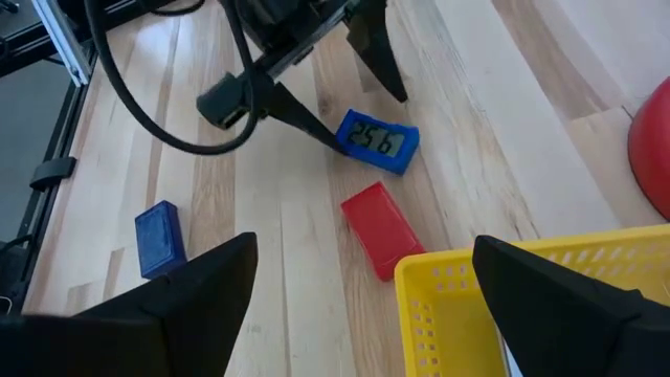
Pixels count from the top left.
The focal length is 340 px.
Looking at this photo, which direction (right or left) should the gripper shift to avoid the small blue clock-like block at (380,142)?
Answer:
left
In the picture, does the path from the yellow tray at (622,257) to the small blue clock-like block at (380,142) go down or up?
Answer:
up
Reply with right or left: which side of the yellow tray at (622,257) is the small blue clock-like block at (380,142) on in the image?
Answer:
left
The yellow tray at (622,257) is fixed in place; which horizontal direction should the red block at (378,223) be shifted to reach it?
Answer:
right
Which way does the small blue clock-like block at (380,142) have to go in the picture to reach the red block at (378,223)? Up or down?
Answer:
down
